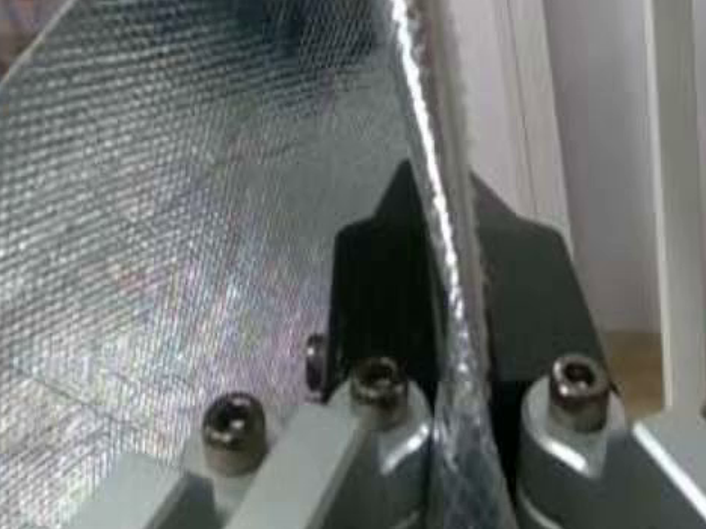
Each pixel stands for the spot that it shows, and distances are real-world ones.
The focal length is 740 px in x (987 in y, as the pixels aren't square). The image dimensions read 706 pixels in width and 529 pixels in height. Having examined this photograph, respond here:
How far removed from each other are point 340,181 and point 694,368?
0.858m

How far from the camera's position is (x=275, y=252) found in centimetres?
17.8

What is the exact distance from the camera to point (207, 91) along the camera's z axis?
168 millimetres

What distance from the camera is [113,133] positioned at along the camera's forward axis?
0.167m

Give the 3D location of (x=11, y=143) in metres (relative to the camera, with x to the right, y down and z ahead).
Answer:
(-0.075, -0.020, 0.162)

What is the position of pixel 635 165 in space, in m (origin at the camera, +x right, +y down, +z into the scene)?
(0.526, -0.139, 1.337)

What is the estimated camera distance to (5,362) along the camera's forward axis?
0.168 meters

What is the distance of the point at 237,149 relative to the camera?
17.4cm

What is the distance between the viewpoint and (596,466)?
0.091 m

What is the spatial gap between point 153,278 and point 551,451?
11.3 centimetres

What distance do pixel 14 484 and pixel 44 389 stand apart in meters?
0.016

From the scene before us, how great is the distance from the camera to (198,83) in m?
0.167

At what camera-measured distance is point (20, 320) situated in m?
0.169

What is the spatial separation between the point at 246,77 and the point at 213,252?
0.110ft

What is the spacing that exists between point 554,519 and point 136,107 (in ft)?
0.379

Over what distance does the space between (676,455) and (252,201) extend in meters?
0.117

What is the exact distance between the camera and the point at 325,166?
172 mm

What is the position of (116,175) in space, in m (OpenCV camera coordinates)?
(-0.055, -0.016, 0.170)
